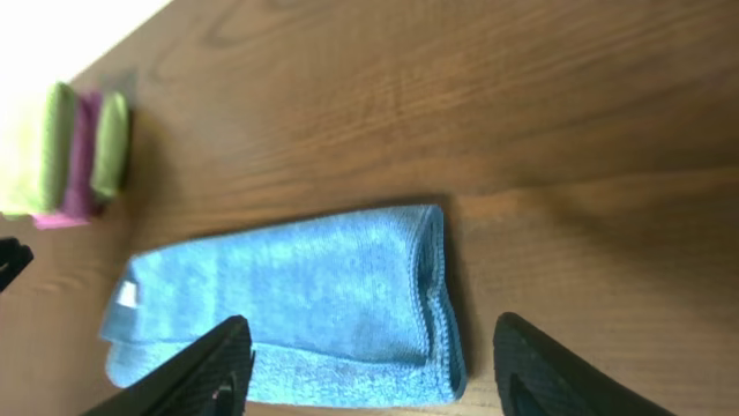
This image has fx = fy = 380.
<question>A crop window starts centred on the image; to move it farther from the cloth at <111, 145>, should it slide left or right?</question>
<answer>right</answer>
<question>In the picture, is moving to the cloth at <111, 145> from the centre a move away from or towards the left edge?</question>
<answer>towards</answer>
